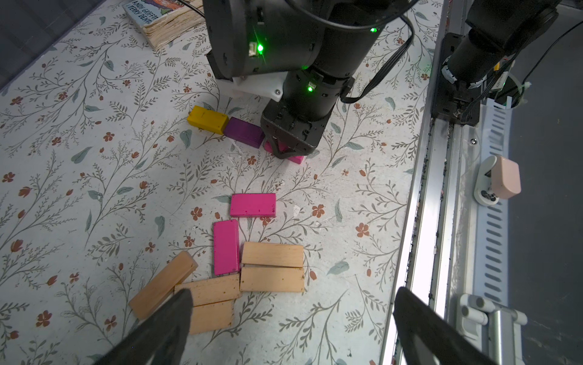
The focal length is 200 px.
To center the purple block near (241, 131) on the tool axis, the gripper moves 7.6 centimetres to the left and 1.1 centimetres up.
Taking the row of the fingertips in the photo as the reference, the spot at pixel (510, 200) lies above it.
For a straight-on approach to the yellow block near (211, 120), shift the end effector 12.5 centimetres to the left and 2.3 centimetres up.
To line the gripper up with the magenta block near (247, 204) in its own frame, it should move 5.8 centimetres to the left and 6.1 centimetres down.
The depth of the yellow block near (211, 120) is 32.0 centimetres.
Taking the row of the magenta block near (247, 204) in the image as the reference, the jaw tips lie below it.
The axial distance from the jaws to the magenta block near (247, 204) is 16.8 centimetres.
